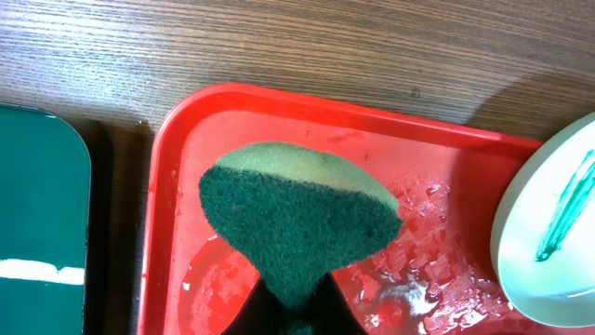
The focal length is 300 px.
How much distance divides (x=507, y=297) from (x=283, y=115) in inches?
9.48

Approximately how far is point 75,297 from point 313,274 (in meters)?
0.204

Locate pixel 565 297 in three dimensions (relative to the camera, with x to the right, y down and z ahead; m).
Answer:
(0.224, 0.108, 0.251)

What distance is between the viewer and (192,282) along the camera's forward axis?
0.680ft

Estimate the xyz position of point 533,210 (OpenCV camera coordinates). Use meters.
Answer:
(0.176, 0.031, 0.225)

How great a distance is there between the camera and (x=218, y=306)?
0.702ft

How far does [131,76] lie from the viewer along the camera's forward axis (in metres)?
0.178

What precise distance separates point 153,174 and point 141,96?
49 millimetres

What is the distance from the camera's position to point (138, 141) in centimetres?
18.6

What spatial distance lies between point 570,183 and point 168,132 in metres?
0.280

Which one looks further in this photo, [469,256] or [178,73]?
[469,256]

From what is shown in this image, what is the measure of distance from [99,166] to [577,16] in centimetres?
32.7

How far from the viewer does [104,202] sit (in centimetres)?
17.4

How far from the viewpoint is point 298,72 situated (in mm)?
192

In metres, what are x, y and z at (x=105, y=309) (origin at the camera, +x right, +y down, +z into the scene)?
(-0.132, 0.095, 0.202)

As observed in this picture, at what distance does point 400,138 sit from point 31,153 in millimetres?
230

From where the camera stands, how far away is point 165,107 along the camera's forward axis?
0.604ft

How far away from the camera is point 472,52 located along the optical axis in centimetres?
20.8

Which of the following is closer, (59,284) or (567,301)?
(59,284)

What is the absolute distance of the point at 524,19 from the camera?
209mm
